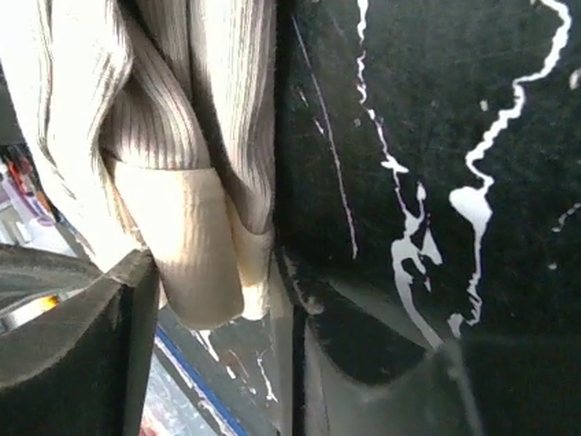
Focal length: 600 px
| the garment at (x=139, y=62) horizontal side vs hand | left |
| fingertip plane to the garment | 1.1 cm |
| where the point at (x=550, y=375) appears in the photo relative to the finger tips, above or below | below |
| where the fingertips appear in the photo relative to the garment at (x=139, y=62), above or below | below |
